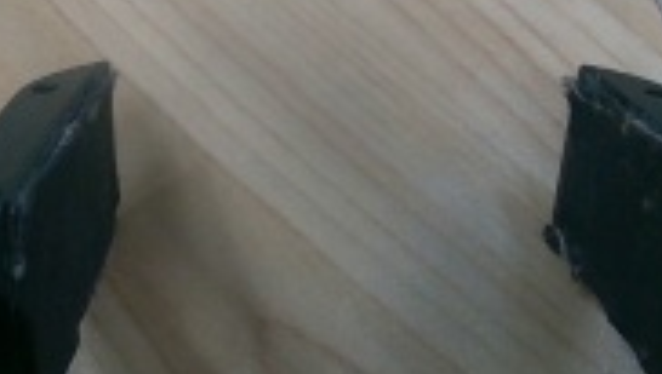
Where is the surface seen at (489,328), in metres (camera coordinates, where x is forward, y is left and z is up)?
(0.105, -0.020, -0.018)

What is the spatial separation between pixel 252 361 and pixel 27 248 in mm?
43

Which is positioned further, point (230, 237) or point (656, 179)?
point (230, 237)

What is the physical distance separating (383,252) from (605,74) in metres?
0.036

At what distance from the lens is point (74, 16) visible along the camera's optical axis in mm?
119

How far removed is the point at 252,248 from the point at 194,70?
0.029m

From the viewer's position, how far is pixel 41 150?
0.233 feet

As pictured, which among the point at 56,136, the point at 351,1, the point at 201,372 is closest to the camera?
the point at 56,136

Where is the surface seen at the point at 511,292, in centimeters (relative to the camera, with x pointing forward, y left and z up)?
(10.7, -2.3, -1.3)

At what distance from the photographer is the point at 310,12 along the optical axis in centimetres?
12.2

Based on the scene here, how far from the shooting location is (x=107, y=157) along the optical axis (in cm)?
8.7

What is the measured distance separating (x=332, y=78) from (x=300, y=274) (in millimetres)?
30

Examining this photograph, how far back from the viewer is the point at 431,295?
4.19 inches

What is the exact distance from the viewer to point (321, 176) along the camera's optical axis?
112mm

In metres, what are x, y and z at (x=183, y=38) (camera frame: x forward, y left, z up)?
(0.119, 0.023, 0.023)

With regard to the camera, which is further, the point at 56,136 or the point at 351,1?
the point at 351,1

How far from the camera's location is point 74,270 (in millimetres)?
77

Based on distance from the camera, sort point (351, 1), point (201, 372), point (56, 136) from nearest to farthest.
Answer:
point (56, 136) < point (201, 372) < point (351, 1)

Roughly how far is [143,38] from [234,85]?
0.016 meters

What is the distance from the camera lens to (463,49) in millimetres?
121

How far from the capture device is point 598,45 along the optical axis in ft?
0.406

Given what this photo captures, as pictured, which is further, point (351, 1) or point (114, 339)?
point (351, 1)

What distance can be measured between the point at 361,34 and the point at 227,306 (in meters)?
0.046
